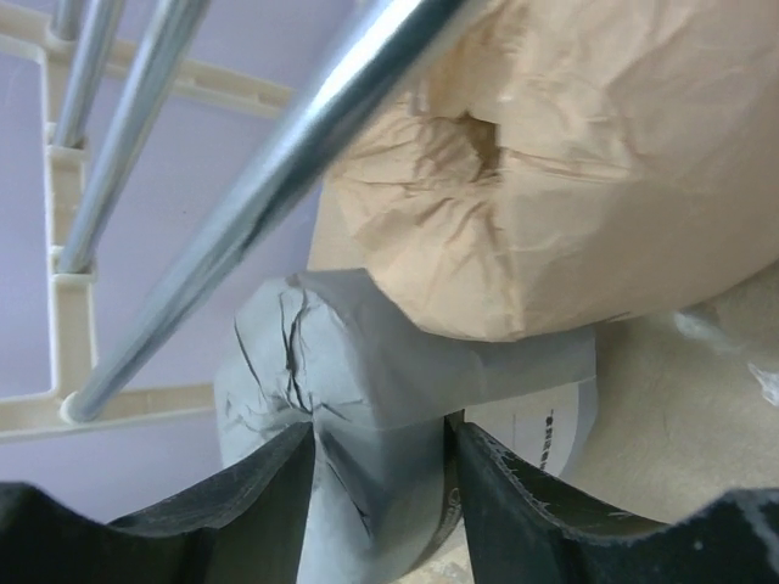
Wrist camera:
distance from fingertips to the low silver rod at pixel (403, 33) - 11.2 cm
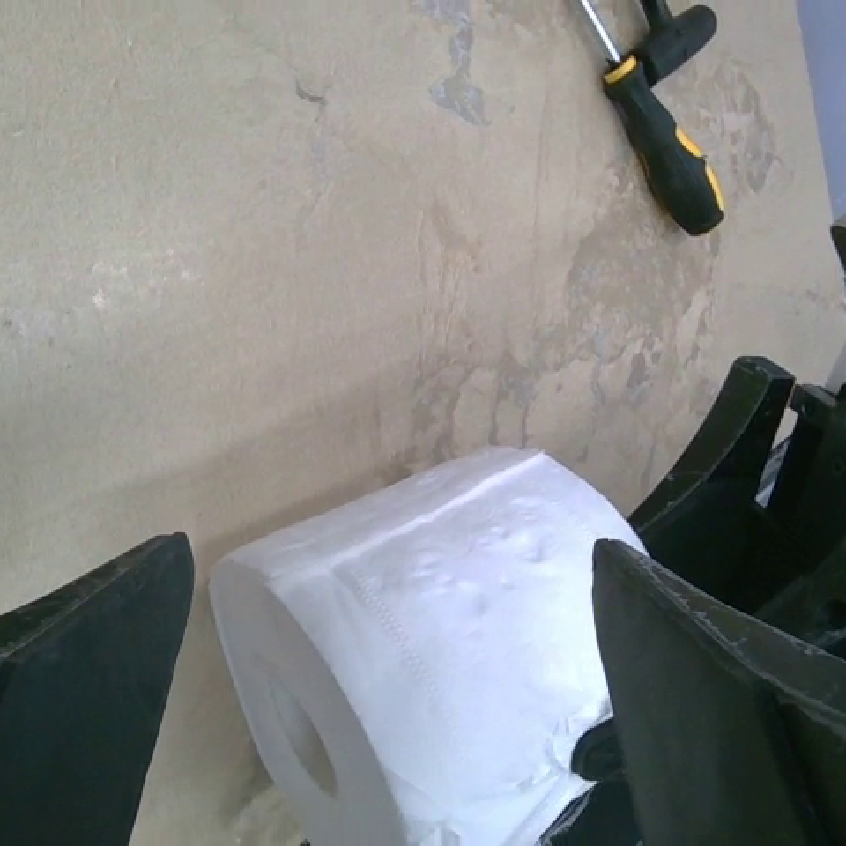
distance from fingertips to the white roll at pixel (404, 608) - 4.8 cm
